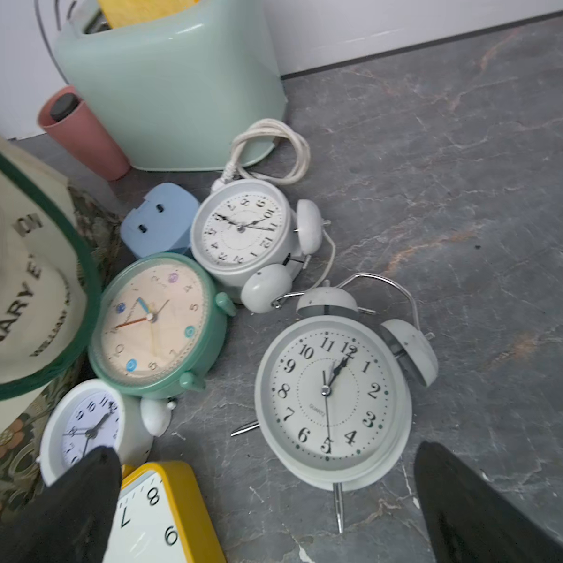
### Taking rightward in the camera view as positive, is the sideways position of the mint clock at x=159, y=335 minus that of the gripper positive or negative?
negative

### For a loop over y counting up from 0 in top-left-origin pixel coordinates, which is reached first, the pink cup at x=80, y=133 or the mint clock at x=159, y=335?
the pink cup

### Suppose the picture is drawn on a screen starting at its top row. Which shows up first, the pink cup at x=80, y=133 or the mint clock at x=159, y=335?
the pink cup

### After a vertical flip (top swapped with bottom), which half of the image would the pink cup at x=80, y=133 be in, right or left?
left

